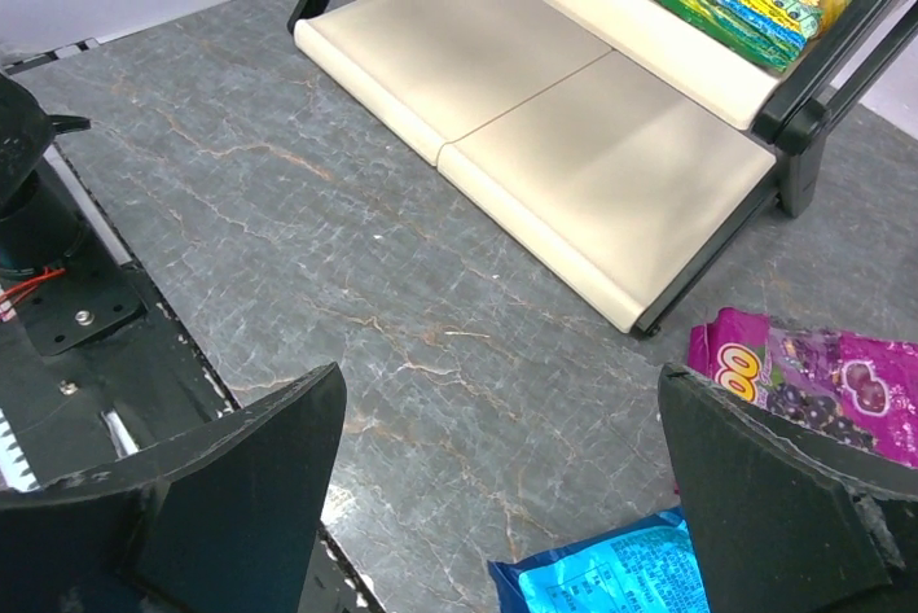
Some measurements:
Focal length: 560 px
If x were measured leftward from the right edge, which of the glossy purple grape-print candy bag seen at (834,379) and the image centre would have the higher x, the centre or the object?
(A) the centre
(B) the object
Answer: (A)
Assuming grippers parked at each side edge of the image and the closer one picks things up, will the left gripper pick up the glossy purple grape-print candy bag seen at (834,379)?
(A) no
(B) yes
Answer: (A)
